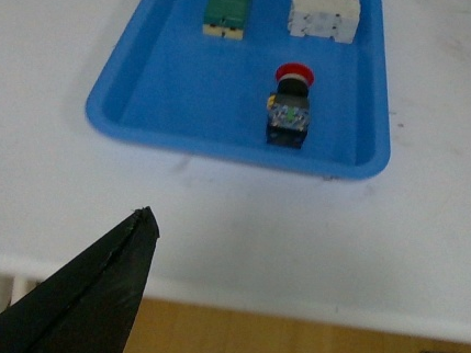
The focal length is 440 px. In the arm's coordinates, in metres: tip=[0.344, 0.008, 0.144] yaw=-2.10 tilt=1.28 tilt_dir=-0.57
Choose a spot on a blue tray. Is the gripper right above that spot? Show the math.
Blue tray: at (179, 88)
Spot straight below the gripper: below the picture
Offset right in the picture ≈ -0.080 m
Offset up in the picture ≈ 0.260 m
Picture right, in the arm's axes = (cos(yaw), sin(yaw)) = (cos(-2.10), sin(-2.10)) = (-0.505, -0.863)
Picture up, in the arm's axes = (-sin(yaw), cos(yaw)) = (0.863, -0.505)
Move = offset right * picture right + offset up * picture up = -0.080 * (-0.505, -0.863) + 0.260 * (0.863, -0.505) = (0.265, -0.062) m
Target = tip + move = (0.344, 0.008) + (0.265, -0.062) = (0.609, -0.054) m
Length of the move = sqrt(0.265^2 + (-0.062)^2) = 0.272 m
Lined up (within 0.02 m)? 0.272 >= 0.02, so no
